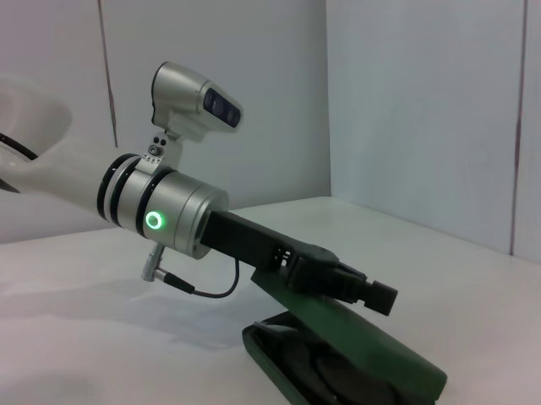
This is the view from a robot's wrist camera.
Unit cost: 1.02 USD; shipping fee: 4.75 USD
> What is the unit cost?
The unit cost is 1.02 USD.
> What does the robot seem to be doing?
Opening or closing a case
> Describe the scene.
A white and silver robot arm with a camera mounted on it reaches down across a white surface. Its black gripper is at the raised lid of a dark green case with something black inside. Plain pale panels stand behind it.
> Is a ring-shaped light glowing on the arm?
Yes, it is glowing.
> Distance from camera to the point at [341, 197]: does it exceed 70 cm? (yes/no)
yes
